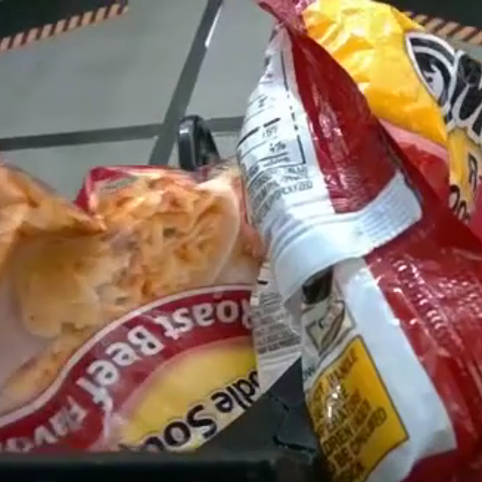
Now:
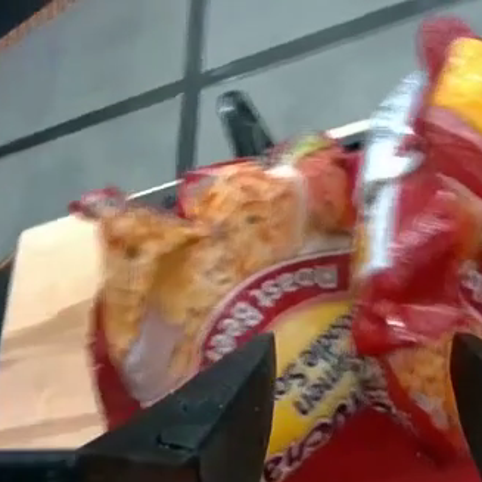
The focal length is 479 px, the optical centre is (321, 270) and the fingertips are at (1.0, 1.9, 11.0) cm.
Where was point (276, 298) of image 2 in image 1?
[186, 330]
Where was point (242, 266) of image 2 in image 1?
[149, 285]
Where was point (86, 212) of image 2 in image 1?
out of view
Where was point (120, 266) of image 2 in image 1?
out of view
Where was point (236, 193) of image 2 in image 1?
[155, 200]
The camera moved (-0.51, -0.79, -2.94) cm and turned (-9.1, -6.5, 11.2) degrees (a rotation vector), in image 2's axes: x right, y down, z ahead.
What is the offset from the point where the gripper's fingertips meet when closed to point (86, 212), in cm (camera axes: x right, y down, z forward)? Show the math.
Match in image 1: out of view, so can't triangulate
Estimated depth ≈ 12.0 cm
Right of the camera = (x - centre x) * depth / focal length = (86 - 321) * 12.0 / 479 = -5.9 cm
Down from the camera = (y - centre y) * depth / focal length = (212 - 270) * 12.0 / 479 = -1.5 cm
Offset = (right, down, depth) - fingertips = (-5.9, -1.5, 12.0) - (1.0, 1.9, 11.0) = (-6.9, -3.4, 1.0) cm
Between the fingers? no
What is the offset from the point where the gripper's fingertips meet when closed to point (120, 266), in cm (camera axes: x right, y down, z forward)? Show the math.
Match in image 1: out of view, so can't triangulate
Estimated depth ≈ 11.8 cm
Right of the camera = (x - centre x) * depth / focal length = (120 - 321) * 11.8 / 479 = -5.0 cm
Down from the camera = (y - centre y) * depth / focal length = (266 - 270) * 11.8 / 479 = -0.1 cm
Offset = (right, down, depth) - fingertips = (-5.0, -0.1, 11.8) - (1.0, 1.9, 11.0) = (-6.0, -2.0, 0.8) cm
Between the fingers? no
